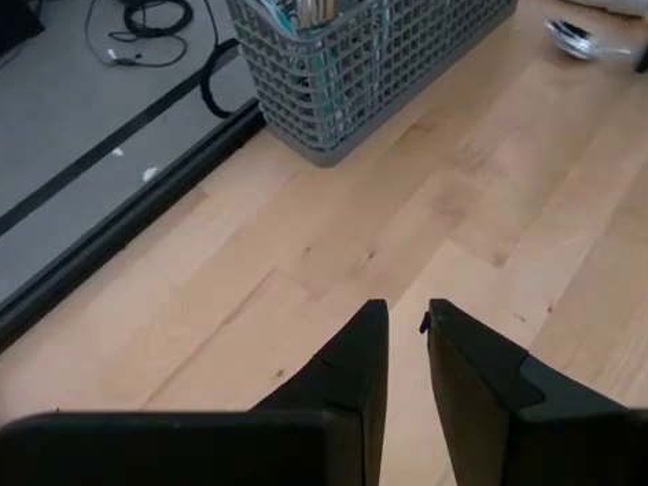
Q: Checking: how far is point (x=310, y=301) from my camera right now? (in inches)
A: Point (x=310, y=301) sits about 13.2 inches away.
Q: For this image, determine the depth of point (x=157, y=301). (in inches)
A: Looks like 14.0 inches.
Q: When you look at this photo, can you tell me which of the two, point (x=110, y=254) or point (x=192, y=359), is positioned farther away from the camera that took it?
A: That would be point (x=110, y=254).
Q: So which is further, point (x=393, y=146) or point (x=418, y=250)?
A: My answer is point (x=393, y=146).
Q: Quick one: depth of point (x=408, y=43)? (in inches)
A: Estimated at 14.4 inches.
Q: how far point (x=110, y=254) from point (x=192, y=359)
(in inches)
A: About 4.8 inches apart.
